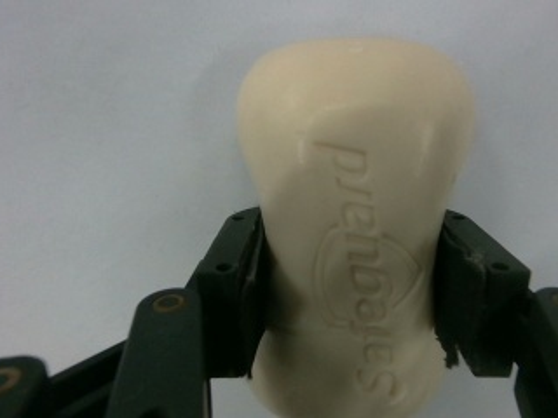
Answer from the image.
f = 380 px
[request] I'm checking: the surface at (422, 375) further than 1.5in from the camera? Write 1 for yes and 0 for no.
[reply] 1
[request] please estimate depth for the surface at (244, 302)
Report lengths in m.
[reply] Approx. 0.074m
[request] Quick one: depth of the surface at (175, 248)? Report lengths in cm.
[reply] Approx. 11.7cm
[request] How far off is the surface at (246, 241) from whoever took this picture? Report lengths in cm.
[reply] Approx. 8.4cm
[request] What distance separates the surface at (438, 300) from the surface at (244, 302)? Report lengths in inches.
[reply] Approx. 1.7in
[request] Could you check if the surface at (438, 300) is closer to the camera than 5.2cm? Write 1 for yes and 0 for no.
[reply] 0
